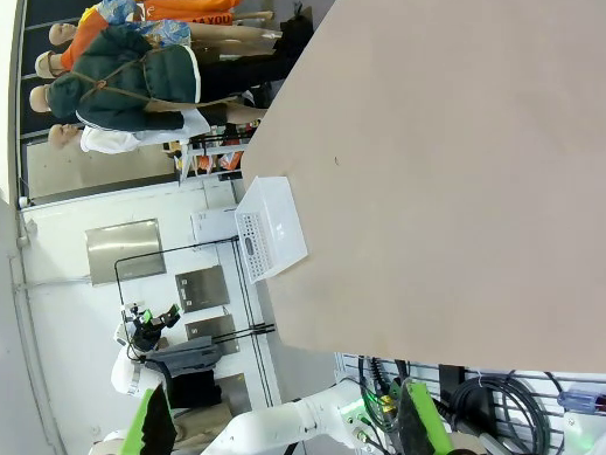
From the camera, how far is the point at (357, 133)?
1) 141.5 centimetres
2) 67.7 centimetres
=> 2) 67.7 centimetres
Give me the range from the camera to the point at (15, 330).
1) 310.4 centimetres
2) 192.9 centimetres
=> 1) 310.4 centimetres
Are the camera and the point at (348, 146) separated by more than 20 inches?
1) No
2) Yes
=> 2) Yes
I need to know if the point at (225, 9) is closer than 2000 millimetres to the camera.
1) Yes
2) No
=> 2) No
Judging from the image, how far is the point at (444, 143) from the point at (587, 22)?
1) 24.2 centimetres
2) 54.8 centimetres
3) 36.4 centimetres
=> 1) 24.2 centimetres
